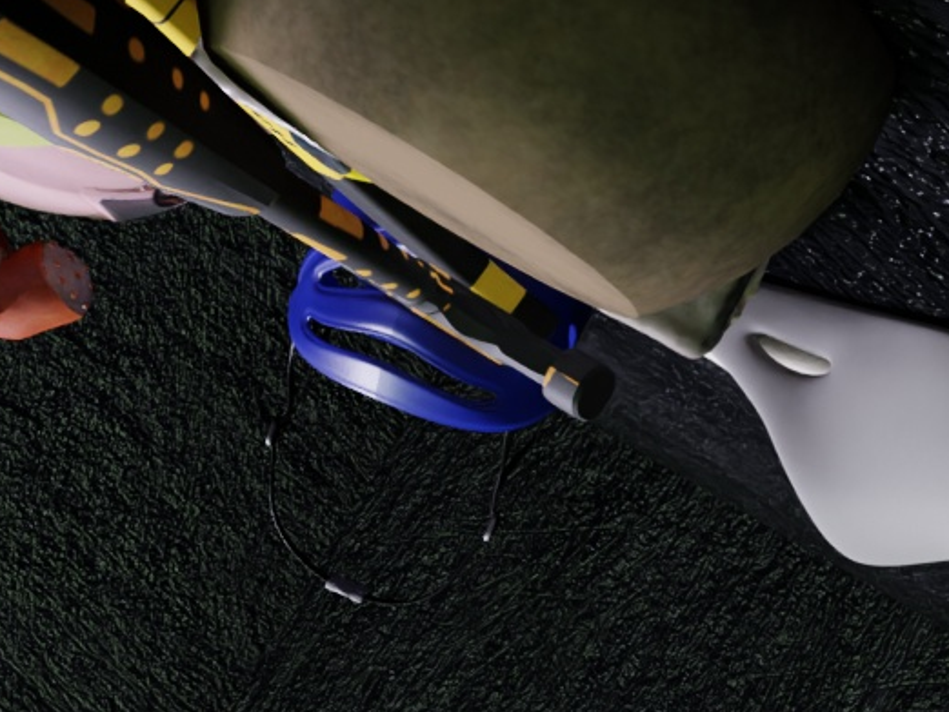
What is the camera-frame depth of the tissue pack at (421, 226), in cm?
52.1
